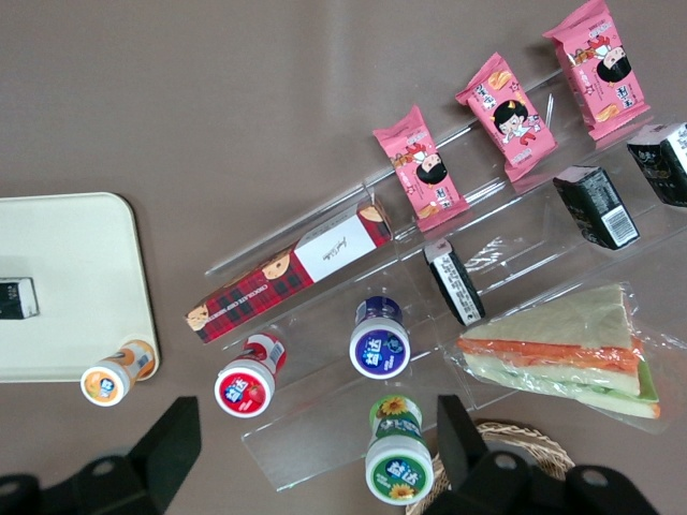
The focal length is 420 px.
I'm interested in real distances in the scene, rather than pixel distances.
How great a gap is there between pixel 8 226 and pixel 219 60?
0.369 metres

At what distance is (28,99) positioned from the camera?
0.512m

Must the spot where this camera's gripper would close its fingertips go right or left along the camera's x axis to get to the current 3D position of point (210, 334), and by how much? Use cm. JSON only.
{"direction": "left", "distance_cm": 13.9}

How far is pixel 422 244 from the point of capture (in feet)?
1.647

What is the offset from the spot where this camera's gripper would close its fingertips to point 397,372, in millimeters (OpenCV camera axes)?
(55, 51, 222)

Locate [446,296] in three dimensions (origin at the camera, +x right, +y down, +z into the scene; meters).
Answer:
(0.091, 0.036, 0.387)

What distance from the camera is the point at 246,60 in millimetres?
481

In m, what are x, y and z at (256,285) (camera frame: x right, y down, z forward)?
(-0.095, 0.029, 0.427)

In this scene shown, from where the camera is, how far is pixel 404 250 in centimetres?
51.1

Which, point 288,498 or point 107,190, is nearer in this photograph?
point 107,190

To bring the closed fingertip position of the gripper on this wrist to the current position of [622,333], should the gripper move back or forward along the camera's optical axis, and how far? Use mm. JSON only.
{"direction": "forward", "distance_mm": 131}

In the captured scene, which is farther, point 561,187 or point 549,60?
point 549,60

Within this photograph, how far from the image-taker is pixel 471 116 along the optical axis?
477 millimetres

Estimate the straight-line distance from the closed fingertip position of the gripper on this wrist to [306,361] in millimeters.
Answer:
416

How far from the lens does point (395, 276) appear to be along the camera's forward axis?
51.9 centimetres

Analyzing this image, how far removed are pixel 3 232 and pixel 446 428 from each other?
664mm

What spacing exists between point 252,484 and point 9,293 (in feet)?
1.426

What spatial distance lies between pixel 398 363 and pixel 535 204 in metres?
0.267

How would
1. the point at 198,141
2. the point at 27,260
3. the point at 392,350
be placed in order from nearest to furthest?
the point at 392,350 < the point at 198,141 < the point at 27,260

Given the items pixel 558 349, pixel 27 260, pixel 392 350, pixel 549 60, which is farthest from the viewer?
pixel 27 260

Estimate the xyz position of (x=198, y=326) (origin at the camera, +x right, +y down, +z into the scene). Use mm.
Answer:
(-162, 74, 445)

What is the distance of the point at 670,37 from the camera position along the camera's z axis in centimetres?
44.1

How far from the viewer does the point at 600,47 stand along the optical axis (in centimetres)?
39.1

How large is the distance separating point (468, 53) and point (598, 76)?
13.6 centimetres

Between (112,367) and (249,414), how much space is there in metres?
0.224

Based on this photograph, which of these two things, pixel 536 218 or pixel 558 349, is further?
pixel 536 218

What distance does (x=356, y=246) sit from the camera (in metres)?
0.410
